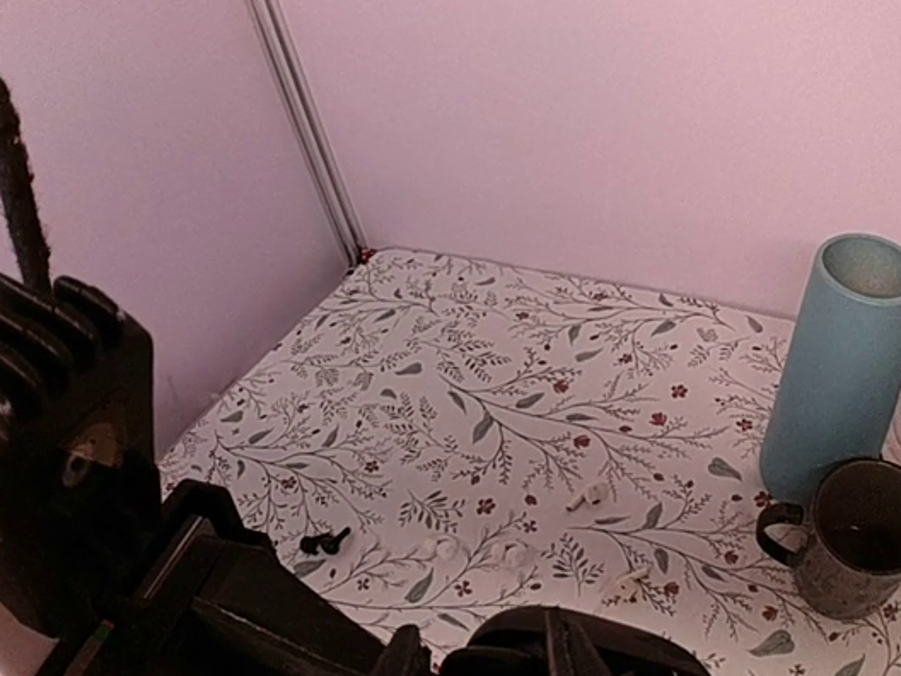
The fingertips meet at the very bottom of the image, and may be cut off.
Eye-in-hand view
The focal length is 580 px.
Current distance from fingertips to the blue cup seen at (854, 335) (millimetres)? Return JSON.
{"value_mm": 295}
